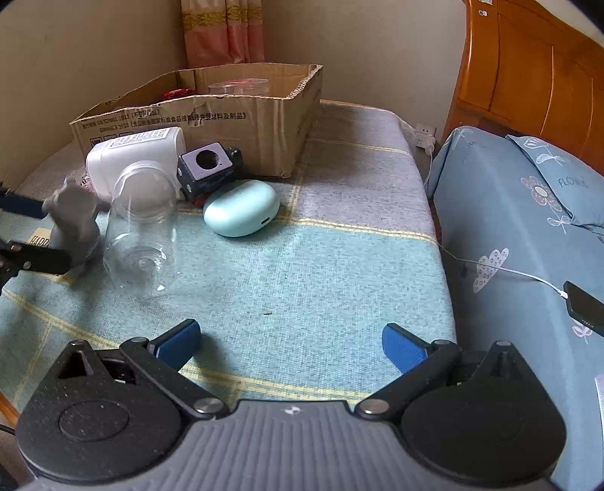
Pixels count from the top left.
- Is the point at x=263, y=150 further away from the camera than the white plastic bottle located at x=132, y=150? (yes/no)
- Yes.
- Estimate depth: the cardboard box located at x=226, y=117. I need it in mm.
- 200 mm.
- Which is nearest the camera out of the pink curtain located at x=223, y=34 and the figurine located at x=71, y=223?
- The figurine.
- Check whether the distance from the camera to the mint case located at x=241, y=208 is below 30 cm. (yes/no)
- Yes.
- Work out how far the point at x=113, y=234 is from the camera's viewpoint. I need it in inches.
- 5.7 in.
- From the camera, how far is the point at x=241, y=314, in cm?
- 15.8 cm.
